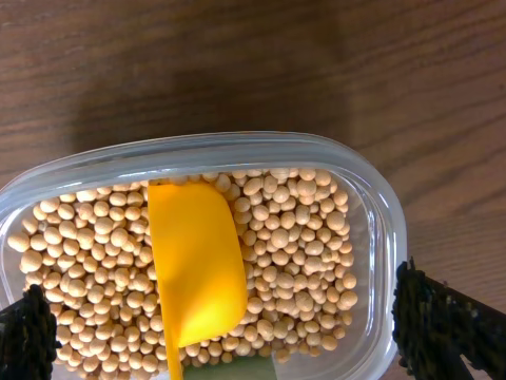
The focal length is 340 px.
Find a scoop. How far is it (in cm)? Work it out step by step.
Location: (195, 239)
Edge pixels: (188, 183), (208, 338)
Apparent span = √((208 - 188)² + (338 - 183)²) = 156 px
Physical span ≈ 6.4 cm
Distance = focal length × physical span / apparent span = 340 × 6.4 / 156 = 13.9 cm
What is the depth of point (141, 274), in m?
0.142
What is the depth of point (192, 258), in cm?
13.1
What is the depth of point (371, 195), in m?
0.121
